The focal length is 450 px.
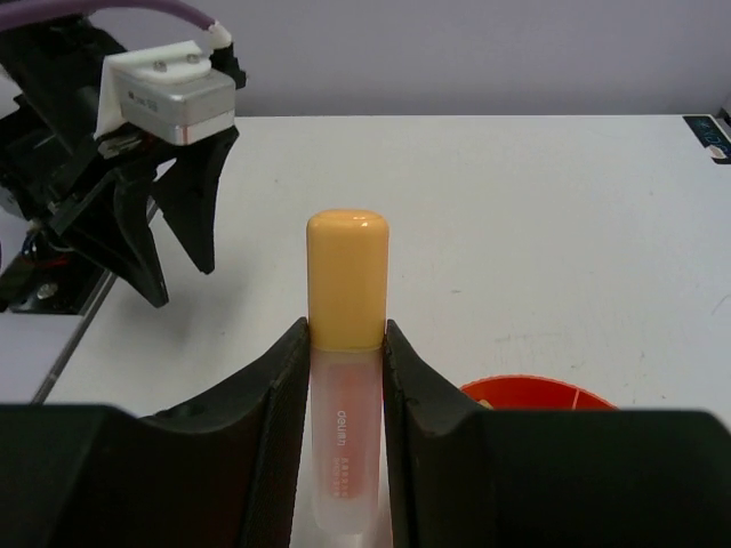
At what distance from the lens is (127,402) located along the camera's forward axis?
0.37 meters

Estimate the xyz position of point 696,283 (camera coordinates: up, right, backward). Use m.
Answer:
(-0.003, 0.309, -0.414)

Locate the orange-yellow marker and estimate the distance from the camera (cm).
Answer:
[348, 280], 12.9 cm

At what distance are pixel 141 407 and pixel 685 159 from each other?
25.60 inches

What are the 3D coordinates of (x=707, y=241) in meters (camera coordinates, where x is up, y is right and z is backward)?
(0.040, 0.347, -0.448)

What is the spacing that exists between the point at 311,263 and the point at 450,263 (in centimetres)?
33.4

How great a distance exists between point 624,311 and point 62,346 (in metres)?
0.51

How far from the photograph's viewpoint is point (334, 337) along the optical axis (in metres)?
0.14

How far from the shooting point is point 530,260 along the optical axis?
1.461ft

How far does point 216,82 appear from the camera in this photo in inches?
8.42

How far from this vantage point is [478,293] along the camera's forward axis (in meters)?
0.42

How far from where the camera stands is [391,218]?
0.50m

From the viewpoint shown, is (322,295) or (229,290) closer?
(322,295)

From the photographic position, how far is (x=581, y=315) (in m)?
0.40

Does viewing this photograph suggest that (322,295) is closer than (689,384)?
Yes

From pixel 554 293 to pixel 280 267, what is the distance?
0.27 metres

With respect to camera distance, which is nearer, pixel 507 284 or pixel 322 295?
pixel 322 295

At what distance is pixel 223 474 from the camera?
56 millimetres
